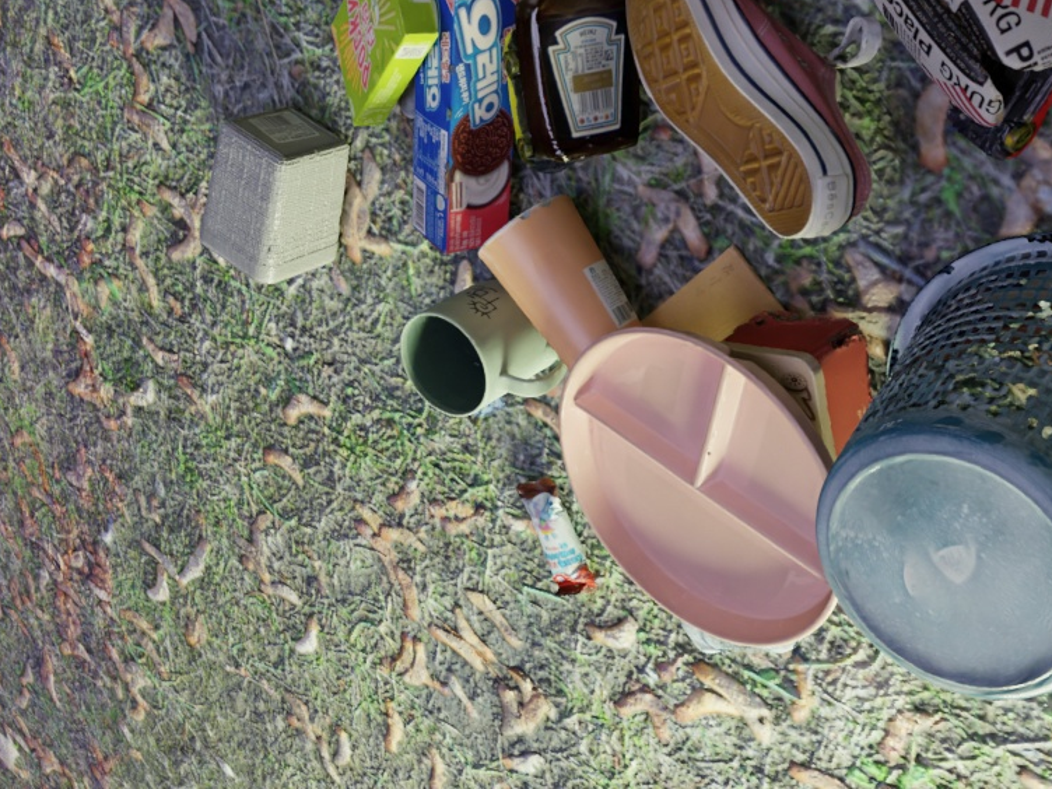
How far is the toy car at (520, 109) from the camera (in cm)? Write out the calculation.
Edge pixels: (505, 38), (559, 169)
Physical size: about 9.8 cm
Size in the image = sqrt((559 - 505)^2 + (169 - 38)^2) = 142 px
Focal length: about 1280 px
Distance = focal length * physical size / size in the image = 1280 * 9.8 / 142 = 88.3 cm
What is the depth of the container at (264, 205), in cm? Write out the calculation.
Edge pixels: (273, 111), (273, 283)
Physical size: about 14.3 cm
Size in the image = 283 - 111 = 172 px
Distance = focal length * physical size / size in the image = 1280 * 14.3 / 172 = 106.4 cm
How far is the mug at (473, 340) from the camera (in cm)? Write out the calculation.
Edge pixels: (457, 292), (534, 397)
Physical size: about 9.7 cm
Size in the image = sqrt((534 - 457)^2 + (397 - 292)^2) = 130 px
Distance = focal length * physical size / size in the image = 1280 * 9.7 / 130 = 95.5 cm
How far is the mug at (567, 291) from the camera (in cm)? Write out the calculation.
Edge pixels: (516, 215), (600, 340)
Physical size: about 10.6 cm
Size in the image = sqrt((600 - 516)^2 + (340 - 215)^2) = 151 px
Distance = focal length * physical size / size in the image = 1280 * 10.6 / 151 = 89.9 cm
